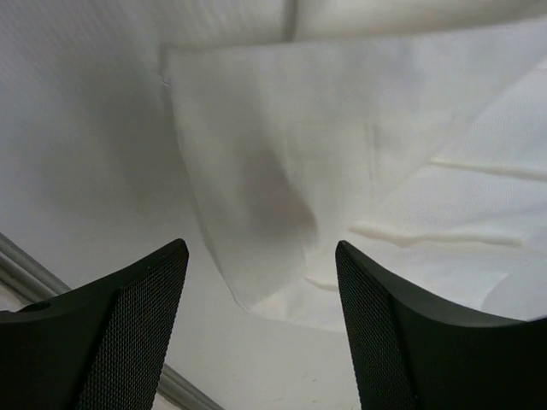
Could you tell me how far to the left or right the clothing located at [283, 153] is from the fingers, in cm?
right: 1.1 cm
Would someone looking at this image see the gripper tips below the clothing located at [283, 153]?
yes
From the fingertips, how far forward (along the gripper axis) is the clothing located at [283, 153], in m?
about 0.061 m
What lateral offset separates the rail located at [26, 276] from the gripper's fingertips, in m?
left: 0.156 m
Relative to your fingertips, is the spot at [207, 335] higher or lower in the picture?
lower
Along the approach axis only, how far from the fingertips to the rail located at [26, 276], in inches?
about 0.8 in
